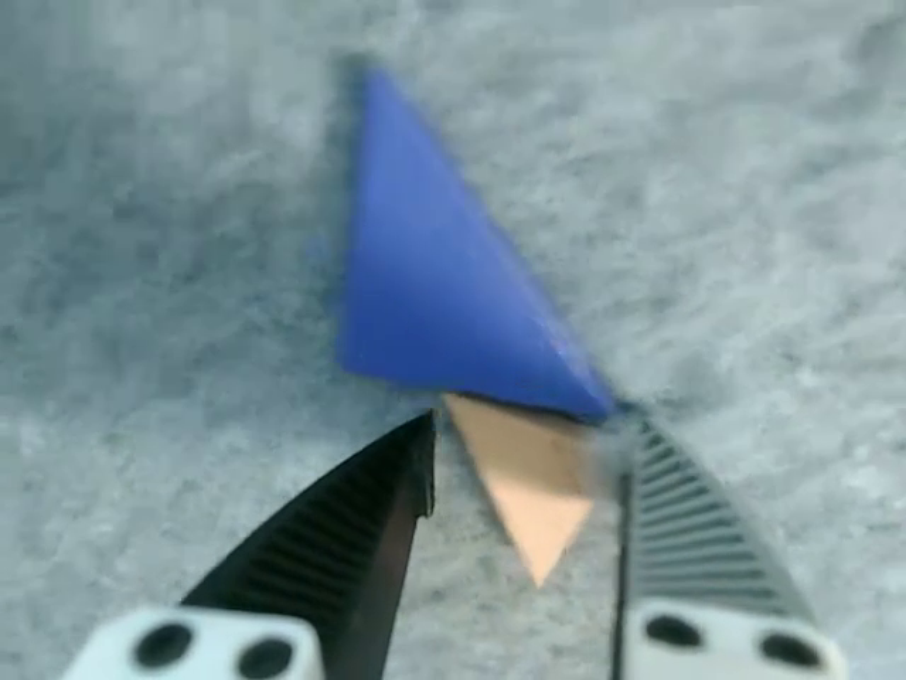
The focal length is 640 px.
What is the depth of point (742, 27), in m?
0.09
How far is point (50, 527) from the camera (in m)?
0.13
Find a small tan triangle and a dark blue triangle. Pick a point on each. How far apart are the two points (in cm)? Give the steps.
Small tan triangle: pixel (531, 473), depth ≈ 12.0 cm
Dark blue triangle: pixel (432, 284), depth ≈ 10.3 cm
Gap in the image plane ≈ 3.9 cm
Depth gap = 12.0 - 10.3 = 1.7 cm
Total distance = sqrt(gap in the image plane^2 + depth gap^2) = sqrt(3.9^2 + 1.7^2) = 4.3 cm
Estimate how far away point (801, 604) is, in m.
0.08
